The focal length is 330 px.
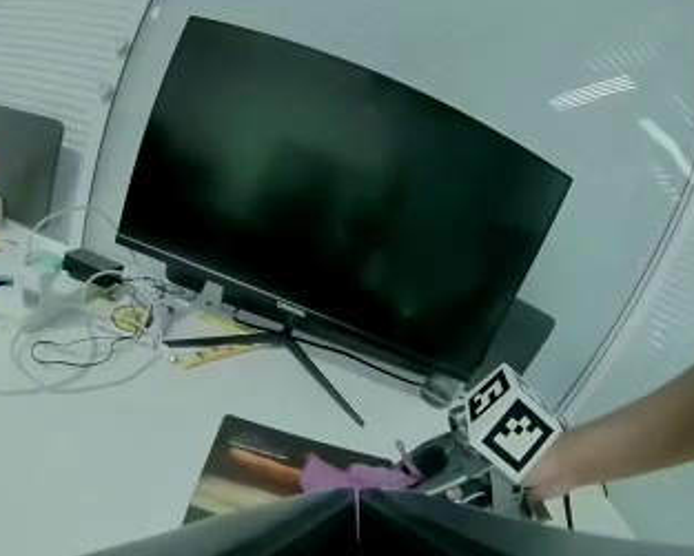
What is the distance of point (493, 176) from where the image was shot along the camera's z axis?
0.447 meters

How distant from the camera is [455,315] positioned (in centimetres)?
49.0

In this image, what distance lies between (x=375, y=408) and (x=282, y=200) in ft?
1.181

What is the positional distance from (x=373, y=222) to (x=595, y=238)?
0.548 m

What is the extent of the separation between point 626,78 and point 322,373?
35.39 inches

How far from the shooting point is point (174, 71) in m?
0.428

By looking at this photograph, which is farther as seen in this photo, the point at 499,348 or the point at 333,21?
the point at 499,348

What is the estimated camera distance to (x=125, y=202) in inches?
18.37

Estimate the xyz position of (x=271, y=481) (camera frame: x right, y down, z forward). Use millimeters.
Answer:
(-83, 217, 314)

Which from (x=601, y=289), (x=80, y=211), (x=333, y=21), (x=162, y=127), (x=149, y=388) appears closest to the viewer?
(x=149, y=388)

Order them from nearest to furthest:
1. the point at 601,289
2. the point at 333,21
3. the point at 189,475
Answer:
the point at 189,475
the point at 333,21
the point at 601,289

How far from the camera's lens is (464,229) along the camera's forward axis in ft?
1.521

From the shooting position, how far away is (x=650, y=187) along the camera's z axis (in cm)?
61.8

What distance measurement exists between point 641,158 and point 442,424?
2.449ft

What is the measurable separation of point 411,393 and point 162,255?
51.0 cm

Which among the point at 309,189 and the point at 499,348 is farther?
the point at 499,348

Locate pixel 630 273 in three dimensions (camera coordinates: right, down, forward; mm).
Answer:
(687, -32, 668)

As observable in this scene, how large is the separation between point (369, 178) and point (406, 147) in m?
0.066

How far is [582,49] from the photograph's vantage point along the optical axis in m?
0.551

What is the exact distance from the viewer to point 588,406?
706 mm

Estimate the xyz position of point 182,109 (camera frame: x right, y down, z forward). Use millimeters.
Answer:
(-232, -246, 440)

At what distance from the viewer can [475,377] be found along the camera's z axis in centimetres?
68.2

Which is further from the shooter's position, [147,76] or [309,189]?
[147,76]
